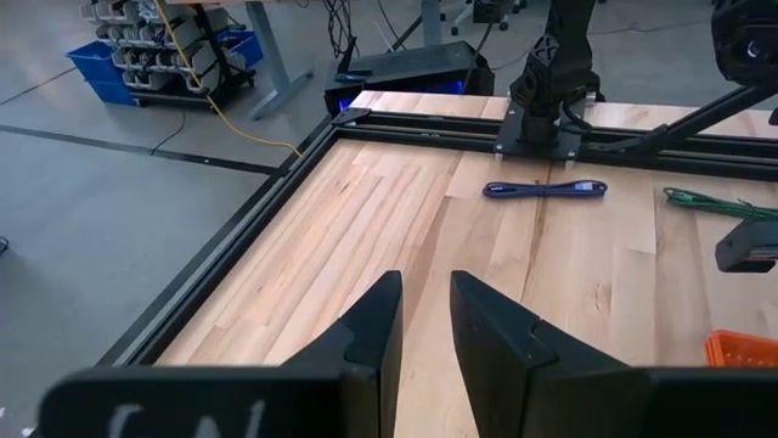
1. Which way is the orange basket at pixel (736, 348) from the fingertips, left or right, and how far? Use a full sentence.
The left/right gap between the gripper fingers and the orange basket measures 276 mm to the right.
2. What depth would a depth sensor at the camera report for the orange basket? Use a full sentence.
The orange basket lies at roughly 324 mm from the camera.
3. In the tool frame, what's the up/down move from the current aim to the orange basket? Use a full sentence.
In the wrist view, the vertical jog that puts the tool tip in line with the orange basket is 154 mm down.
